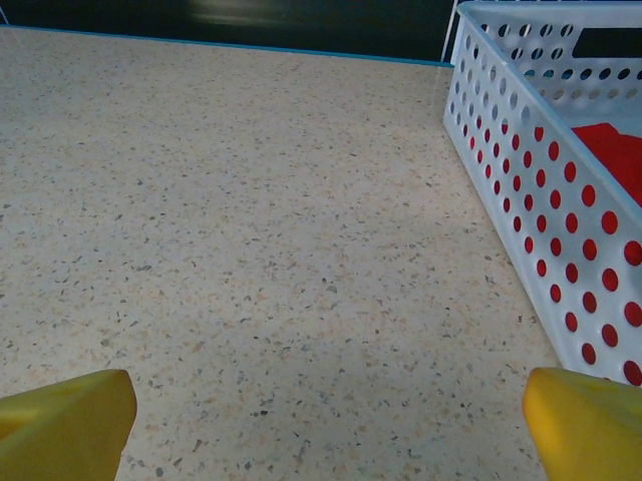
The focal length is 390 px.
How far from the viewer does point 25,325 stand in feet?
0.608

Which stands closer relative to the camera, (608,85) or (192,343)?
(192,343)

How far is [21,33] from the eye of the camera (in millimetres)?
411

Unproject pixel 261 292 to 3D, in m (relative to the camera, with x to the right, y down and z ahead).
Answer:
(-0.031, 0.024, 0.201)

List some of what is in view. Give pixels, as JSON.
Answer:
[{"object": "white mesh basket", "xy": [522, 200]}]

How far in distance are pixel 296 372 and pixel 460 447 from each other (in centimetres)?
7.3

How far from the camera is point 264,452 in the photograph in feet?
0.496

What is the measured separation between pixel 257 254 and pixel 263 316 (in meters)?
0.040

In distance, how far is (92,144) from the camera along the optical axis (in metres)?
0.282

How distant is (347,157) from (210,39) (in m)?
0.269

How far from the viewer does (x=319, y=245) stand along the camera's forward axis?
0.731ft

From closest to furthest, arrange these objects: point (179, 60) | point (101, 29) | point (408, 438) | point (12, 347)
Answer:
1. point (408, 438)
2. point (12, 347)
3. point (179, 60)
4. point (101, 29)

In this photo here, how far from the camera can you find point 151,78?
0.352 meters

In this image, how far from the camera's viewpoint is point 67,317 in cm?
18.9

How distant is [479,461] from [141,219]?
0.697 ft

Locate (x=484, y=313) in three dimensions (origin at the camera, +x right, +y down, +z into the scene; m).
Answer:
(0.080, 0.034, 0.195)

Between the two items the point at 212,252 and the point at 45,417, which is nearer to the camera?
the point at 45,417

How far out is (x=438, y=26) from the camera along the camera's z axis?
1.273ft
